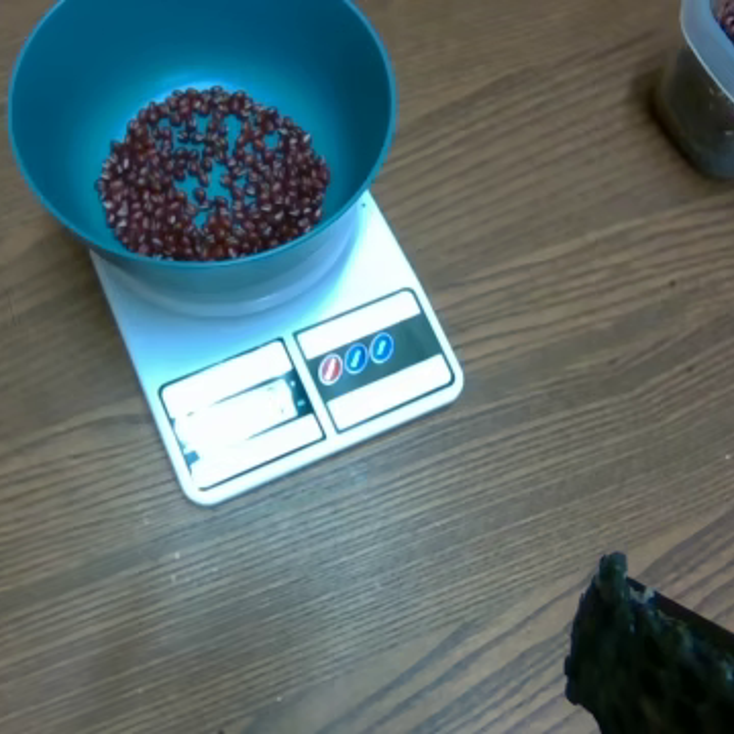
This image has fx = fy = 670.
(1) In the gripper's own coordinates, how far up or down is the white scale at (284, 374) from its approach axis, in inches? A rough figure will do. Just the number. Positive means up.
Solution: -3
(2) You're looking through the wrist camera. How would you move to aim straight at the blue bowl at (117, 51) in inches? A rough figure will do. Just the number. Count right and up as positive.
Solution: [-3, +3]
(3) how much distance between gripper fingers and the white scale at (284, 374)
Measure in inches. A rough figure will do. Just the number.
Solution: 9
